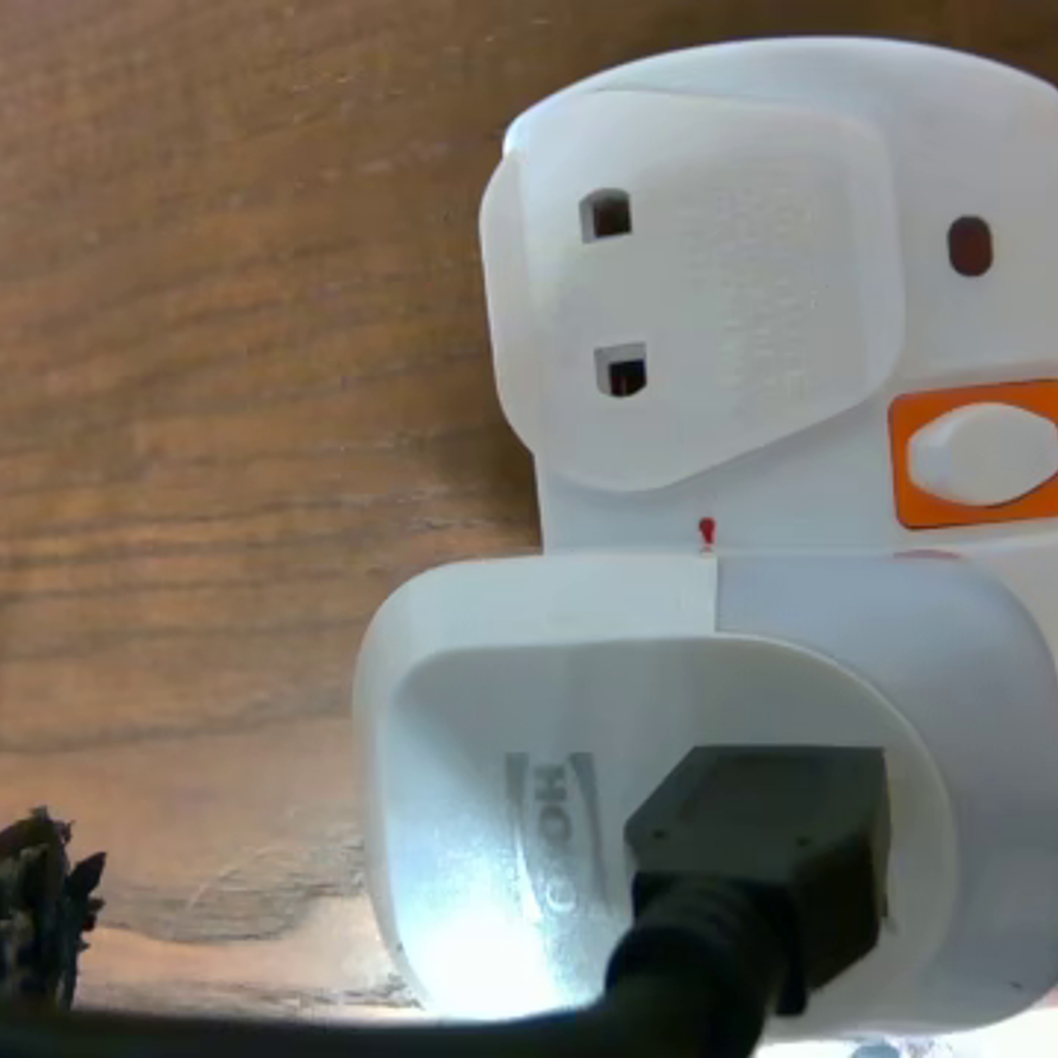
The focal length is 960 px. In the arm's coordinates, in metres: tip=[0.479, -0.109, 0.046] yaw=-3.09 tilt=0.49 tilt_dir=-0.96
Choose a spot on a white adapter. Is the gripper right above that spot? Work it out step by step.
White adapter: pixel (786, 265)
Spot straight below the gripper: (518, 875)
Error right in the image ≈ 0.025 m
Error up in the image ≈ 0.064 m
Image right, in the arm's axes = (cos(yaw), sin(yaw)) = (cos(-3.09), sin(-3.09)) = (-0.999, -0.052)
Image up, in the arm's axes = (-sin(yaw), cos(yaw)) = (0.052, -0.999)
Move = error right × image right + error up × image up = 0.025 × (-0.999, -0.052) + 0.064 × (0.052, -0.999) = (-0.022, -0.065) m
New position = tip + move = (0.479, -0.109) + (-0.022, -0.065) = (0.457, -0.174) m
Length of the move = √((-0.022)² + (-0.065)²) = 0.069 m
Lined up (within 0.02 m)? 0.069 ≥ 0.02, so no
